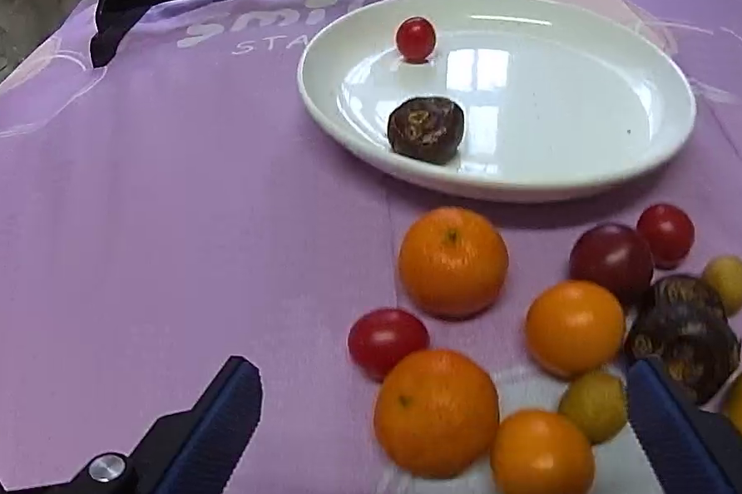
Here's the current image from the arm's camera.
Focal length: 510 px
- Pulling the white plate at (572, 106) toward the side edge of the photo it's farthest from: right or left?
- left
- A helper must lay a rope straight from the camera to one object. Which requires the longest rope, the orange at (438, 414) or the dark brown fruit at (424, 129)?
- the dark brown fruit
- First claim: the dark brown fruit at (424, 129) is not nearer the camera than the orange at (438, 414). Second claim: the orange at (438, 414) is not nearer the camera than the dark brown fruit at (424, 129). Which is accurate, the first claim or the second claim?
- the first claim
